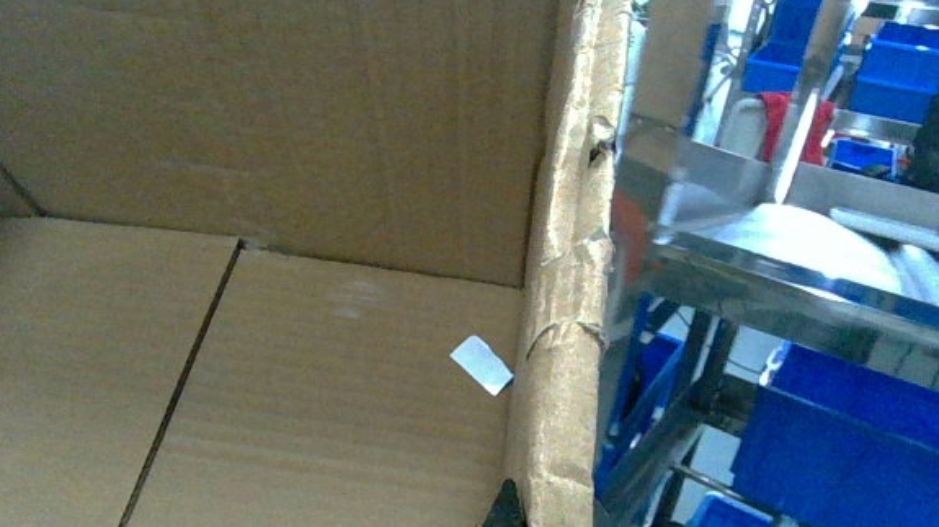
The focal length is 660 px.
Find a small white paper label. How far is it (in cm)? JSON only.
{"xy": [474, 356], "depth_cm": 30.6}
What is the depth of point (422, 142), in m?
0.255
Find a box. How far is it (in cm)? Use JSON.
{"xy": [231, 465], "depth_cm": 28.0}
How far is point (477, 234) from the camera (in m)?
0.297
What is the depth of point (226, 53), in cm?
23.4
